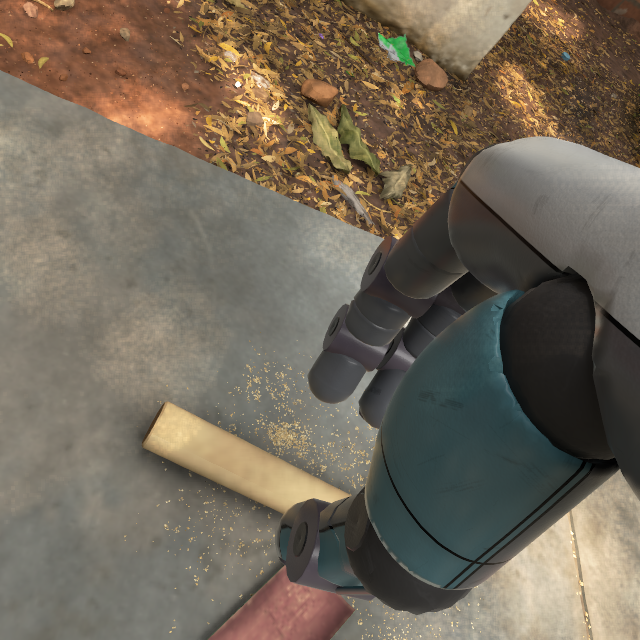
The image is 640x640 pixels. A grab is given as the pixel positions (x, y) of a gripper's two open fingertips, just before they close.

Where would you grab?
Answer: [[299, 79], [333, 108]]

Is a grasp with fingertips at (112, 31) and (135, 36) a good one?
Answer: Yes

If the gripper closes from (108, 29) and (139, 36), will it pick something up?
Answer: Yes

